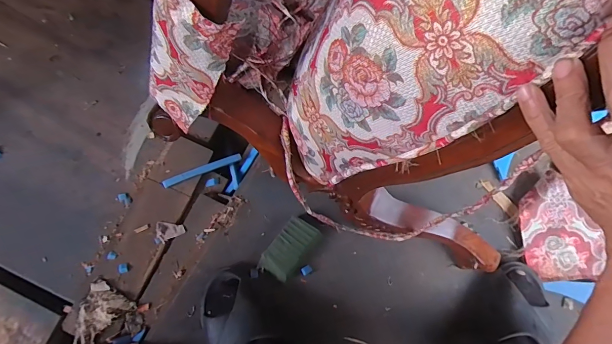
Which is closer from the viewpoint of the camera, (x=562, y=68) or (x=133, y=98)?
(x=562, y=68)

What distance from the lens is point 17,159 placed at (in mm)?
672

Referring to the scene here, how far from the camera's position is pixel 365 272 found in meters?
0.655

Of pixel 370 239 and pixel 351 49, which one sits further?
pixel 370 239

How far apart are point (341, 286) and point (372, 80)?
0.439 metres

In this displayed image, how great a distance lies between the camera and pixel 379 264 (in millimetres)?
654

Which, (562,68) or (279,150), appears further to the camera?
(279,150)

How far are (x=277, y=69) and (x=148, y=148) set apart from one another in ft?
1.032

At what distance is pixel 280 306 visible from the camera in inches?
24.17

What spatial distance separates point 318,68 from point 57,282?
2.083 feet

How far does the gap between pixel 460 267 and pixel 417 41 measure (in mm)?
518

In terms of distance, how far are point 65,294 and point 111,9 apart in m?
0.607

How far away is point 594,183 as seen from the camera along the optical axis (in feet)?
0.768

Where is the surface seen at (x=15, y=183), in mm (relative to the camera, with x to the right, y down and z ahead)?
(-591, 23, 709)

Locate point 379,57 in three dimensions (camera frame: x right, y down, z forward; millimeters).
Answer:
(61, -96, 299)

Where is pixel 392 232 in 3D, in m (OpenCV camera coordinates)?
(0.148, 0.104, 0.621)

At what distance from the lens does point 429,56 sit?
0.275 metres

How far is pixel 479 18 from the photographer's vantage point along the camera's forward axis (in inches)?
9.58

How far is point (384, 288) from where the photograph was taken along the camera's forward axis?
0.647 meters

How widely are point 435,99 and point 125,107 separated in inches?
25.55

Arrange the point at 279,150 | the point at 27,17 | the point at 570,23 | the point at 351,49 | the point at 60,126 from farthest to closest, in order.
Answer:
1. the point at 27,17
2. the point at 60,126
3. the point at 279,150
4. the point at 351,49
5. the point at 570,23

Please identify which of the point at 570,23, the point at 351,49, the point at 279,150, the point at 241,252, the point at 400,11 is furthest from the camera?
the point at 241,252

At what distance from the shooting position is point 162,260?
2.110 feet
